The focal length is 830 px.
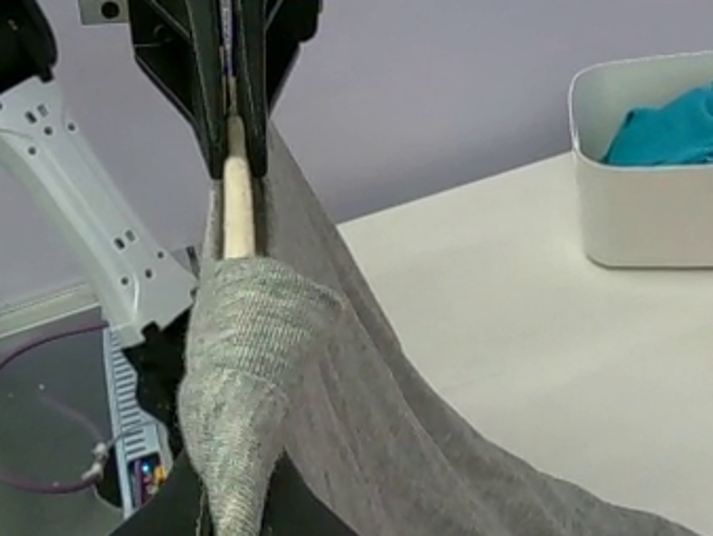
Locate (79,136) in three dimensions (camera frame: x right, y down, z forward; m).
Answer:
(-0.192, -0.092, 0.560)

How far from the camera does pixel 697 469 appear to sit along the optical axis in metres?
0.607

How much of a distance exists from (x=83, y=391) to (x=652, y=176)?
0.535 metres

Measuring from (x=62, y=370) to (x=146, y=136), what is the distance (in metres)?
0.254

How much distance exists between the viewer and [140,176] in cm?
86.1

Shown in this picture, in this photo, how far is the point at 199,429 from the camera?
11.0 centimetres

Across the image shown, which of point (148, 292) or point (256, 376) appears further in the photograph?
point (148, 292)

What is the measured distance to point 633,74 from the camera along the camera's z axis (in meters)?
0.862

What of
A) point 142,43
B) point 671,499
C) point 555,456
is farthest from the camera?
point 555,456

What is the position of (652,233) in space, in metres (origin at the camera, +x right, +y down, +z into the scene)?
(0.251, -0.028, 0.751)

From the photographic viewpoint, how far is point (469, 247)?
2.797 feet

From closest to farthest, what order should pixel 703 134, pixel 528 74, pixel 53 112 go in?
pixel 53 112
pixel 703 134
pixel 528 74

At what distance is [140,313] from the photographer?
0.567 metres

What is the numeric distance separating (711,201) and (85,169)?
0.500m

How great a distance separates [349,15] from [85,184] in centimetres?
38.9

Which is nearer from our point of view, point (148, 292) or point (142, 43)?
point (142, 43)

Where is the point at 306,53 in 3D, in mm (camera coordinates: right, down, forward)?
(-52, -215, 852)

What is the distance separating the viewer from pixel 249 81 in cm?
20.7

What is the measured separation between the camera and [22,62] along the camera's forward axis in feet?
1.772

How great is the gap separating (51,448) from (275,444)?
666 millimetres

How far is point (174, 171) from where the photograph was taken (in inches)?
34.33

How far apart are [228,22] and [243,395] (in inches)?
5.02
